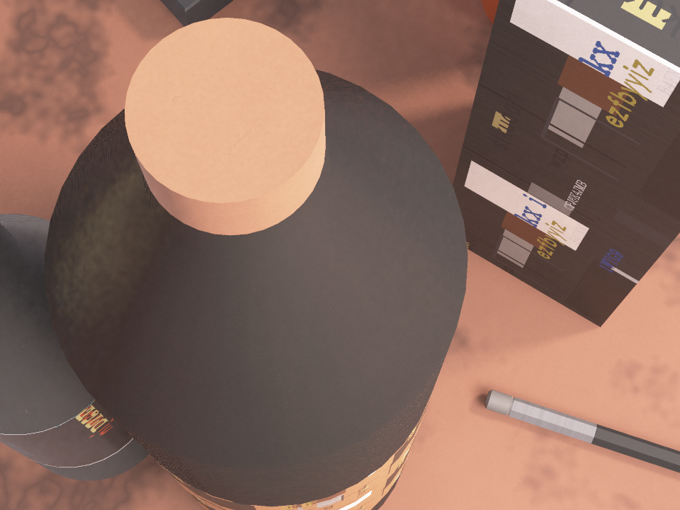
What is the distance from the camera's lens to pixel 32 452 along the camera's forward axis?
415 mm

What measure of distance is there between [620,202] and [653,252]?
28 millimetres

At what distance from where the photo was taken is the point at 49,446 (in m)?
0.403

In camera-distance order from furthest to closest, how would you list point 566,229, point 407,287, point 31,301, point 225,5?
point 225,5
point 566,229
point 31,301
point 407,287

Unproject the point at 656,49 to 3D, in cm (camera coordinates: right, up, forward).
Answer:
(7.5, 4.9, 31.0)

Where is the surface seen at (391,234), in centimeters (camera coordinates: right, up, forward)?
(0.9, 0.4, 23.9)

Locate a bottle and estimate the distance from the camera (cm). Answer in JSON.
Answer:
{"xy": [258, 273], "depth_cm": 21.9}

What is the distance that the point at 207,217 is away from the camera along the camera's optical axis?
19.9 centimetres

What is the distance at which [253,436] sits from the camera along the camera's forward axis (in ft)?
0.824

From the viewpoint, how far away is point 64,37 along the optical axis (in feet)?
1.771

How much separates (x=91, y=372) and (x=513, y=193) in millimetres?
211

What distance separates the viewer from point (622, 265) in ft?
1.431

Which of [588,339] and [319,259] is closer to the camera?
[319,259]

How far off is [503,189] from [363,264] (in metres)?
0.211

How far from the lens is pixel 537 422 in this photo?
19.27 inches

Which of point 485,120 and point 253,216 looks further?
point 485,120

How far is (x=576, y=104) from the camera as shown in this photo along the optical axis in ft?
1.157

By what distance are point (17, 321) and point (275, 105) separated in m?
0.154
